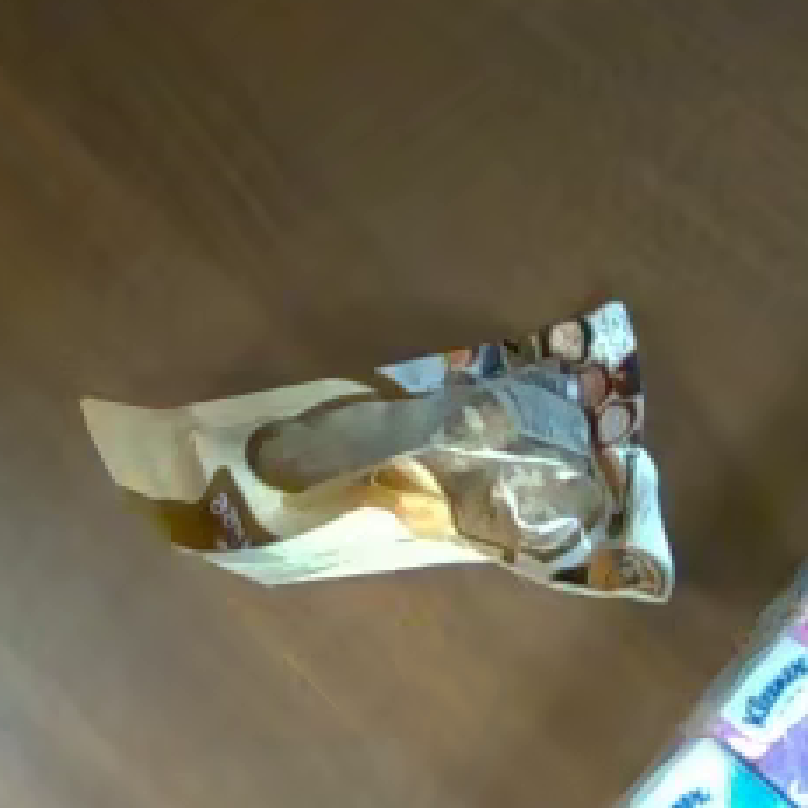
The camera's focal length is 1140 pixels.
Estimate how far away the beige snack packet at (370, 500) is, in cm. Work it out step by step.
True span ≈ 17.3 cm
Edges: (174, 537), (642, 450)
Span in the image = √((642 − 174)² + (537 − 450)²) = 476 px
Distance = focal length × true span / span in the image = 1140 × 17.3 / 476 = 41.4 cm
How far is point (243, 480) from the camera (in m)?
0.419
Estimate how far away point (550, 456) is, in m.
0.404
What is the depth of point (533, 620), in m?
0.443
